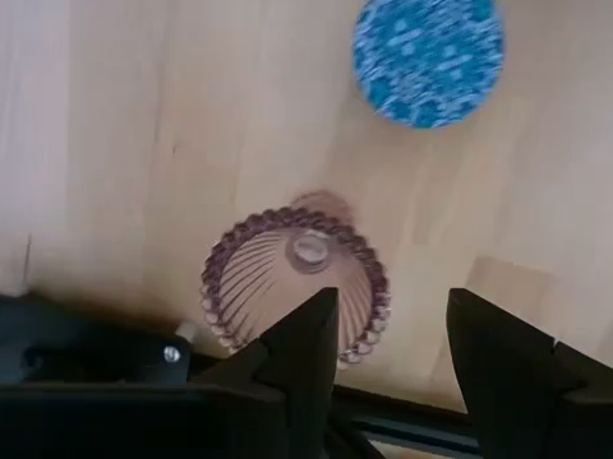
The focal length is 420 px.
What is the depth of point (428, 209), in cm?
22.8
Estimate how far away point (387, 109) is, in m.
0.175
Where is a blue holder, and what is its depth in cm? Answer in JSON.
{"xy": [428, 58], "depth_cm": 16.8}
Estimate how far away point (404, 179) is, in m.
0.223
